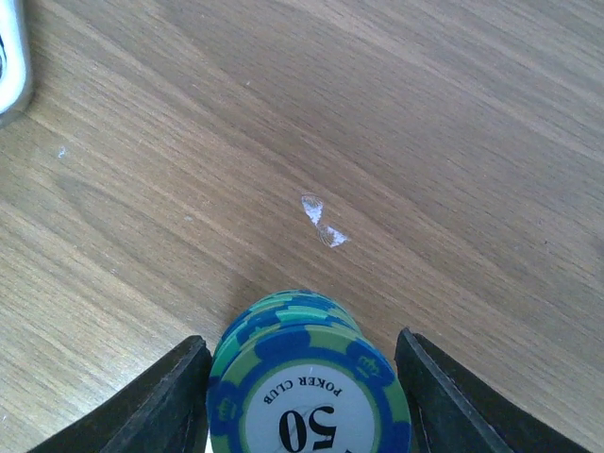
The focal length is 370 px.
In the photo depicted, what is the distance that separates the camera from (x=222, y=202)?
0.107m

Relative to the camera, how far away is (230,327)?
0.095 m

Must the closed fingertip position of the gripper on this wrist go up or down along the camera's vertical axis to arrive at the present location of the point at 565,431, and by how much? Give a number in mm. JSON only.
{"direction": "down", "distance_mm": 25}

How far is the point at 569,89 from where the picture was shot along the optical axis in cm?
10.4

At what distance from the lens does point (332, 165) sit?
106 mm

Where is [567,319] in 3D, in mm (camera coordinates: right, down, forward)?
(76, 26, 104)

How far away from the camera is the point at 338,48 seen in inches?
4.16

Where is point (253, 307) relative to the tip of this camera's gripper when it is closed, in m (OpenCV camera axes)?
(-0.014, -0.012, 0.002)

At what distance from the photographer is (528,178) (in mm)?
104

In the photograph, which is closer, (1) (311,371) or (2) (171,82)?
(1) (311,371)

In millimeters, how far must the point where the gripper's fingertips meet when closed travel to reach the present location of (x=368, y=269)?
30

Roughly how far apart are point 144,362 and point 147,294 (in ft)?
0.066

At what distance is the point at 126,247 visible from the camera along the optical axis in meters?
0.107

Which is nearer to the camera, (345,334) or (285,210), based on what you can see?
(345,334)

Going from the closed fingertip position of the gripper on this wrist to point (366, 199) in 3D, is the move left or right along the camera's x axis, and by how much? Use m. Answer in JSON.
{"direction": "right", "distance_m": 0.018}

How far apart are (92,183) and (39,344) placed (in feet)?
0.165

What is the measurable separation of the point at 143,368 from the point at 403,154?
98 millimetres

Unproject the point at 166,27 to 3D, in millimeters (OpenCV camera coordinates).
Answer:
(-40, -58, 107)

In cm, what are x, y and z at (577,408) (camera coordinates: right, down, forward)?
(7.8, 5.1, 10.4)

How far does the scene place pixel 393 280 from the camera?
4.16 inches

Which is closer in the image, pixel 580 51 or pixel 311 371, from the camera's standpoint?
pixel 311 371

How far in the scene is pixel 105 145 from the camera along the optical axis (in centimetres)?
10.7

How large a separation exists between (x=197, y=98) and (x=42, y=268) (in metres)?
0.068

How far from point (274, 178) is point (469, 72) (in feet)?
0.209
